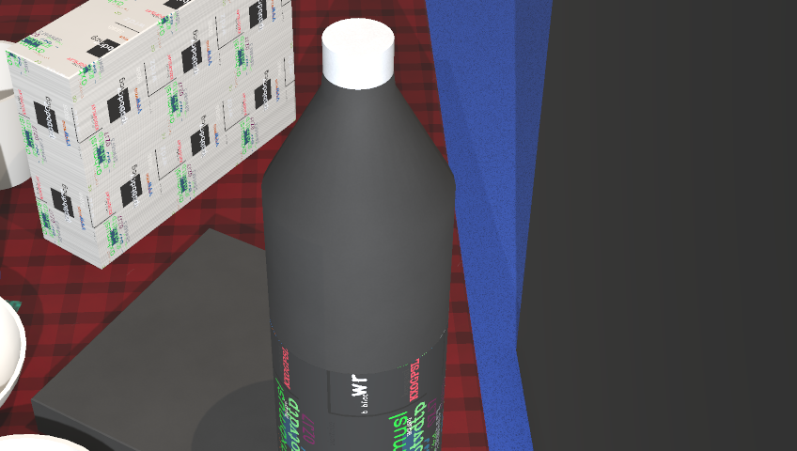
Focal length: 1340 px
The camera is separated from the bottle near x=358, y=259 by 22.6 inches.
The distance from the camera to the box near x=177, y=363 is 31.4 inches.
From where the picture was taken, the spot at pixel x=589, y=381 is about 48.2 inches away.
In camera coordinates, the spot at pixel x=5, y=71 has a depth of 38.4 inches.
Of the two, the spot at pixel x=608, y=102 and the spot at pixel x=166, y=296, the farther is the spot at pixel x=608, y=102.
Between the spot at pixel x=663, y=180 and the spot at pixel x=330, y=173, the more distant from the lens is the spot at pixel x=663, y=180.
